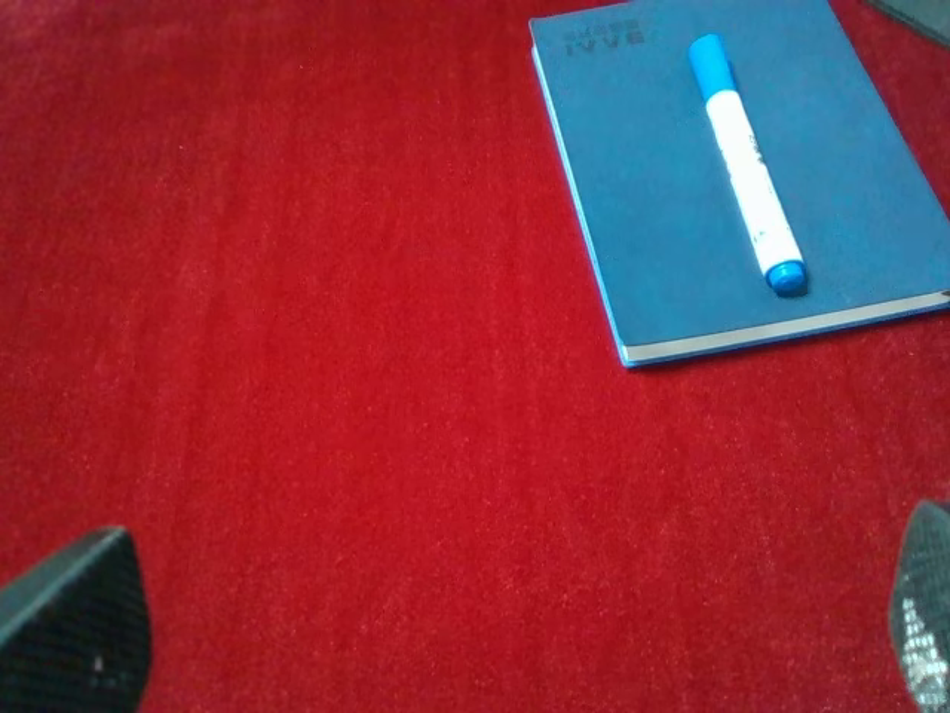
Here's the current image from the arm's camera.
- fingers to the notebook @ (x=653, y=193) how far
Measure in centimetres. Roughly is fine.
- 32 centimetres
